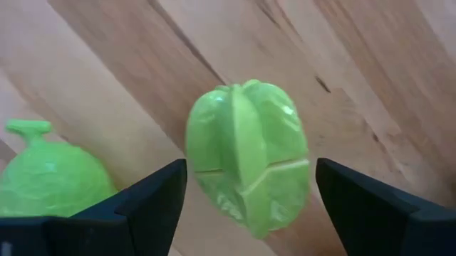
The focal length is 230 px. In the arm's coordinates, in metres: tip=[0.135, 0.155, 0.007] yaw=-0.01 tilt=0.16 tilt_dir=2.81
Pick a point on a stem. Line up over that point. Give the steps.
Stem: at (28, 127)
Spot straight below the gripper: (253, 167)
Error right in the picture: about -0.108 m
Error up in the picture: about 0.018 m
Picture right, in the arm's axes = (cos(yaw), sin(yaw)) = (cos(-0.01), sin(-0.01)) = (1.000, -0.010)
Picture up, in the arm's axes = (-sin(yaw), cos(yaw)) = (0.010, 1.000)
Move = error right * picture right + error up * picture up = -0.108 * (1.000, -0.010) + 0.018 * (0.010, 1.000) = (-0.108, 0.019) m
Target = tip + move = (0.135, 0.155) + (-0.108, 0.019) = (0.027, 0.174) m
Distance to move = sqrt((-0.108)^2 + 0.019^2) = 0.110 m
Already lined up (within 0.02 m)? 0.110 >= 0.02, so no
